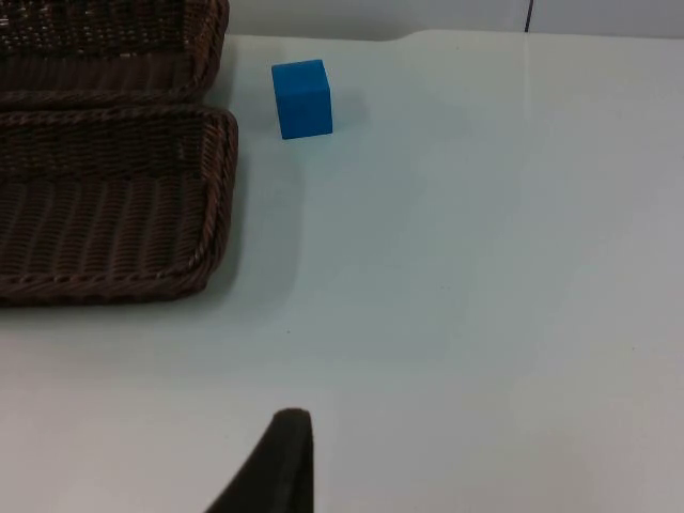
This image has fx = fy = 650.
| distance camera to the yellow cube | yellow cube not found |
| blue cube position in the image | column 301, row 98 |
